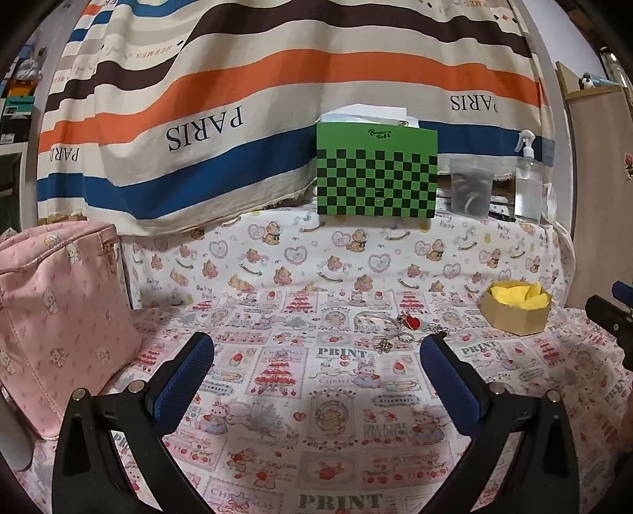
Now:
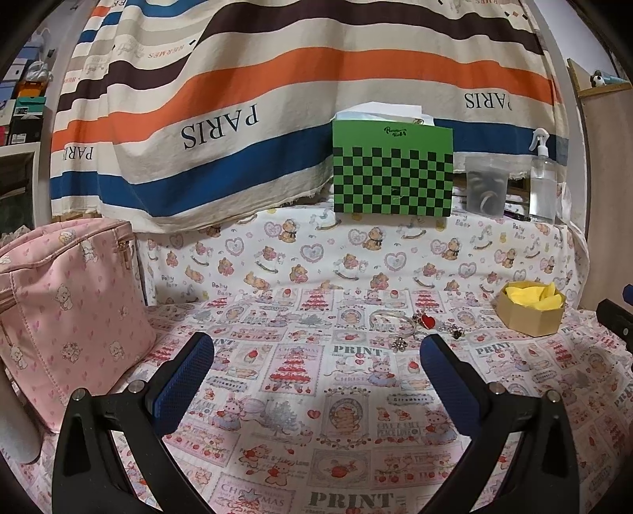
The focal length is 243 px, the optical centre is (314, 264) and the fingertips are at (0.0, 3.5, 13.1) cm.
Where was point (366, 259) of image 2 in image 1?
[349, 261]
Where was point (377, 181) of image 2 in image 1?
[360, 183]
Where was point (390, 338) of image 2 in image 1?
[375, 339]
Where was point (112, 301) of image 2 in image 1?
[97, 305]
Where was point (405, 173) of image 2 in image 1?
[389, 175]
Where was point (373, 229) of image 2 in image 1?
[357, 231]
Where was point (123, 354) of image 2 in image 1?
[109, 359]
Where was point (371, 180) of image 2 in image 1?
[354, 182]
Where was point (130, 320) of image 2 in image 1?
[116, 325]
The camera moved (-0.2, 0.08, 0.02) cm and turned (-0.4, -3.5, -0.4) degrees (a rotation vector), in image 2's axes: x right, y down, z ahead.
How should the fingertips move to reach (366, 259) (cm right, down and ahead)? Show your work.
Match in image 1: (349, 261)
Lens distortion: small
Corrected for the turn = (349, 261) rotated by (0.4, 3.5, 0.4) degrees = (364, 260)
Shift in x = 364 - 366 = -2 px, too small to triangulate
Estimated depth ≈ 38.0 cm
Right of the camera = (x - centre x) × depth / focal length = (366 - 314) × 38.0 / 243 = 8.1 cm
Down from the camera = (y - centre y) × depth / focal length = (259 - 264) × 38.0 / 243 = -0.8 cm
Offset = (right, down, depth) - fingertips = (8.1, -0.8, 38.0) - (0.0, 3.5, 13.1) = (8.1, -4.3, 24.9) cm
Between the fingers? no
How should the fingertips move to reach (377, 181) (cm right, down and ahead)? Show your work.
Match in image 1: (360, 183)
Lens distortion: small
Corrected for the turn = (360, 183) rotated by (0.4, 3.5, 0.4) degrees = (376, 180)
Shift in x = 376 - 377 = -1 px, too small to triangulate
Estimated depth ≈ 31.3 cm
Right of the camera ≈ 8.6 cm
Down from the camera ≈ -11.3 cm
Offset = (right, down, depth) - fingertips = (8.6, -11.3, 31.3) - (0.0, 3.5, 13.1) = (8.6, -14.8, 18.2) cm
Between the fingers? no
